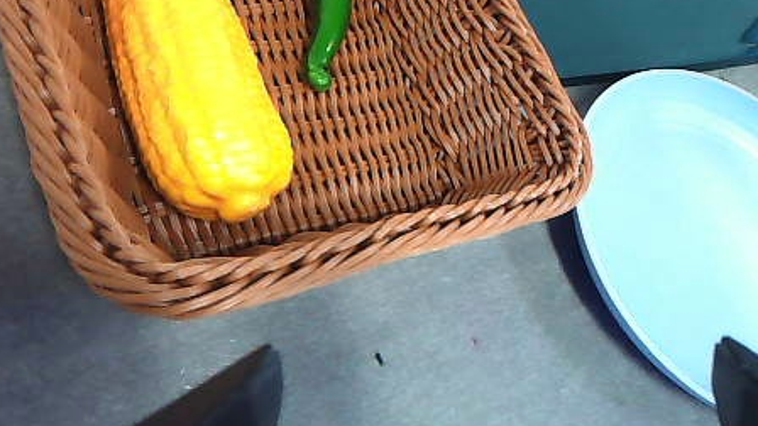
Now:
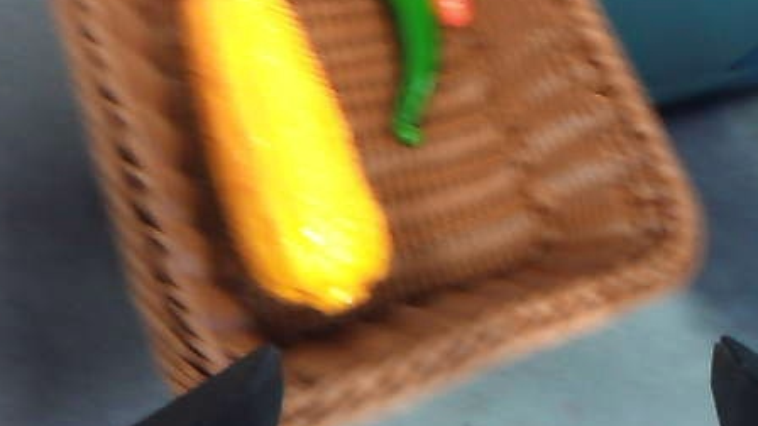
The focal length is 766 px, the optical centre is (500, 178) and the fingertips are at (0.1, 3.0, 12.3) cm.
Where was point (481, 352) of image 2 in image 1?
[383, 243]
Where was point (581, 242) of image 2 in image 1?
[482, 181]
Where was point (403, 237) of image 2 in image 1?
[317, 174]
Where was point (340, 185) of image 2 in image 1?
[248, 97]
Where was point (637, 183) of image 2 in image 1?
[533, 122]
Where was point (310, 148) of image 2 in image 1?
[222, 61]
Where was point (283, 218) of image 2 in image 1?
[191, 123]
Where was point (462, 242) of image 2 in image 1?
[373, 181]
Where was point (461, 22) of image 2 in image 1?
out of view
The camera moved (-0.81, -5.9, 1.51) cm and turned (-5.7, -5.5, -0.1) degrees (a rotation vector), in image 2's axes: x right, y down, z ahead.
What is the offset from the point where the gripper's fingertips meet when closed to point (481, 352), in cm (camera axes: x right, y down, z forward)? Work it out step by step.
Match in image 1: (383, 243)
Lens distortion: small
With the camera's turn undone = (383, 243) rotated by (5.7, 5.5, 0.1) degrees = (458, 166)
Disparity in y = 166 - 352 = -186 px
Pixels from centre = 166 - 178 = -12 px
Depth = (focal length * move down - pixels from centre * move ahead) / disparity = (766 * (-5.9) - (-12) * 1.51) / (-186) = (-4519.4 - (-18.12)) / (-186) = -4501.28 / (-186) = 24.2 cm
Right of the camera = (x - centre x) * depth / focal length = (481 - 500) * 24.2 / 766 = -0.6 cm
Down from the camera = (y - centre y) * depth / focal length = (352 - 178) * 24.2 / 766 = 5.5 cm
Offset = (right, down, depth) - fingertips = (-0.6, 5.5, 24.2) - (0.1, 3.0, 12.3) = (-0.7, 2.5, 11.9) cm
Between the fingers? no
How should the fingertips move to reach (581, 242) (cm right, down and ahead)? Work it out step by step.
Match in image 1: (482, 181)
Lens distortion: small
With the camera's turn undone = (482, 181) rotated by (5.7, 5.5, 0.1) degrees = (556, 104)
Disparity in y = 104 - 242 = -138 px
Pixels from centre = 104 - 178 = -74 px
Depth = (focal length * move down - pixels from centre * move ahead) / disparity = (766 * (-5.9) - (-74) * 1.51) / (-138) = (-4519.4 - (-111.74)) / (-138) = -4407.66 / (-138) = 31.9 cm
Right of the camera = (x - centre x) * depth / focal length = (581 - 500) * 31.9 / 766 = 3.4 cm
Down from the camera = (y - centre y) * depth / focal length = (242 - 178) * 31.9 / 766 = 2.7 cm
Offset = (right, down, depth) - fingertips = (3.4, 2.7, 31.9) - (0.1, 3.0, 12.3) = (3.3, -0.3, 19.6) cm
Between the fingers? no
